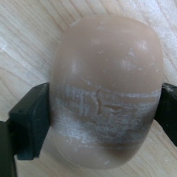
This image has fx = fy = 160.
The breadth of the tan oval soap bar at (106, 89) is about 5.5 centimetres.
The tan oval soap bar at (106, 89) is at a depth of 7.0 centimetres.
